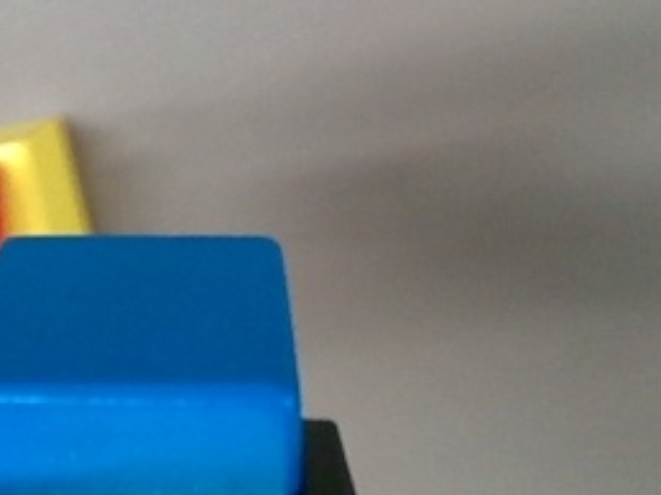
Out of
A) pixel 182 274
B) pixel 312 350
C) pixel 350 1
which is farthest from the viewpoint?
pixel 312 350

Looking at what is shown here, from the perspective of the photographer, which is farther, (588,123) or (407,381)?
(407,381)

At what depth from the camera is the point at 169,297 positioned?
159mm

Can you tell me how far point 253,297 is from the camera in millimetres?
159

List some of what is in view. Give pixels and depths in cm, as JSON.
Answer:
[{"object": "blue block", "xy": [111, 394], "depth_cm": 13.5}]

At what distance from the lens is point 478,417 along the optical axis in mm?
388

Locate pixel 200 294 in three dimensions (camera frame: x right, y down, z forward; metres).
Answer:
(-0.021, 0.007, 0.159)

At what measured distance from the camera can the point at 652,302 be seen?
1.233ft

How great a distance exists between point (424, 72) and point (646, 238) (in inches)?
3.89

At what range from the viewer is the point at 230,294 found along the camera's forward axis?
159 mm

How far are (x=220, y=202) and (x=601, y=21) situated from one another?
14.6 cm

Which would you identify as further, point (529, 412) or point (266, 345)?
point (529, 412)

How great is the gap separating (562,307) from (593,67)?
0.287 ft

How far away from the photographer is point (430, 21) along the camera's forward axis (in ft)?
1.121

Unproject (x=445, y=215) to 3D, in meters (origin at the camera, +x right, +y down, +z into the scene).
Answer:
(0.040, -0.012, 0.363)

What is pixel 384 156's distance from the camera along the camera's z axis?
0.356m

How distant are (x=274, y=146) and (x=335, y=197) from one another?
0.094 ft

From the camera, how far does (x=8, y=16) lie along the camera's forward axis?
336mm
